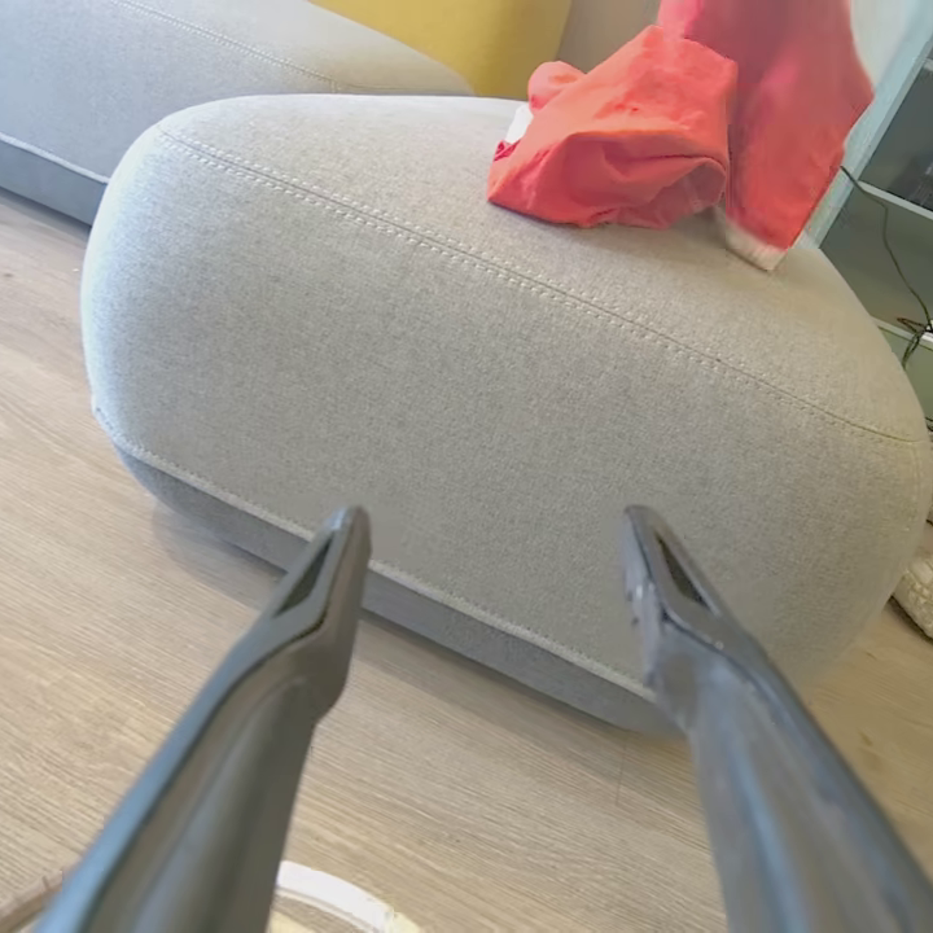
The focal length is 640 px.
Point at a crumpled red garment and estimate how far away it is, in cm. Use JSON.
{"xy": [616, 144], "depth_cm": 34.2}
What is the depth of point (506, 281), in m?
0.352
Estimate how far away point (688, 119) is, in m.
0.348
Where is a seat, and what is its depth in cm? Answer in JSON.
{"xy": [493, 363], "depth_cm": 35.9}
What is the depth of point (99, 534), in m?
0.528
